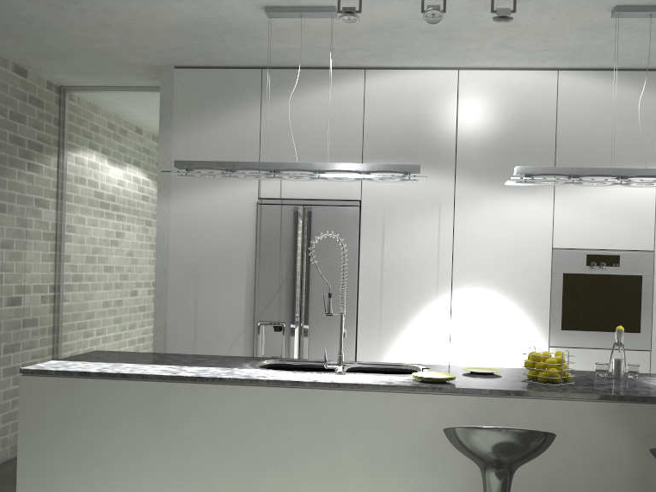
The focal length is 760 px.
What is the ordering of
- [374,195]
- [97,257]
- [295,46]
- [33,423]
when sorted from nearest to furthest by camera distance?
[33,423] < [295,46] < [374,195] < [97,257]

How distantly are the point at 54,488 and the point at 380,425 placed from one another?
1655mm

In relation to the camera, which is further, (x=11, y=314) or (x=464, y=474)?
(x=11, y=314)

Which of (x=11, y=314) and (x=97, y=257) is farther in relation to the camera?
(x=97, y=257)

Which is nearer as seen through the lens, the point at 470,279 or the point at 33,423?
the point at 33,423

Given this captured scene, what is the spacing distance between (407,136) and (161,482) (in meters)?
3.00

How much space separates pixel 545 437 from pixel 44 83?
503 cm

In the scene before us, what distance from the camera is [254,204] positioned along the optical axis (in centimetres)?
565

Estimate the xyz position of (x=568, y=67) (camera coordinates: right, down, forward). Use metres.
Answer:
(1.70, -1.26, 5.40)

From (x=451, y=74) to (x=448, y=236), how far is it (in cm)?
117

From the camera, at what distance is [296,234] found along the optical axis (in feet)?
18.2

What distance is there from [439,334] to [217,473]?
227 centimetres

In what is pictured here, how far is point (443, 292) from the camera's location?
5.45 metres

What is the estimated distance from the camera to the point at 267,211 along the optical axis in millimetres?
5594

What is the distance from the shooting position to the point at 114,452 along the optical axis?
3747mm

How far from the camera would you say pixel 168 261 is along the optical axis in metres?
5.71

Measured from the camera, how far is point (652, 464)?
11.3 ft

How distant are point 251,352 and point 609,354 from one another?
2.57 m

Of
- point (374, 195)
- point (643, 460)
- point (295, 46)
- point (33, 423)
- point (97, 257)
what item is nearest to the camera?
point (643, 460)

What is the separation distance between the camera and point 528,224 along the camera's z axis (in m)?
5.40

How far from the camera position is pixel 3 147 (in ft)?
18.7

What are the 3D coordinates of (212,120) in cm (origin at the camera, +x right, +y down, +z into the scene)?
(-85, -92, 571)

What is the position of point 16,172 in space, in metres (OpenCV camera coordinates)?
(-2.36, -0.55, 5.88)
